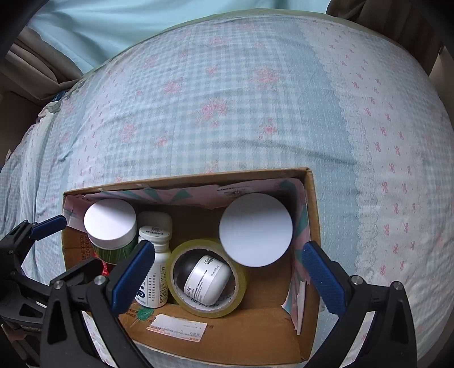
the white lid at (x=256, y=226) width across: 7.1 centimetres
foreground pick, the shallow cardboard box at (x=257, y=334) vs the tape roll at (x=229, y=301): the shallow cardboard box
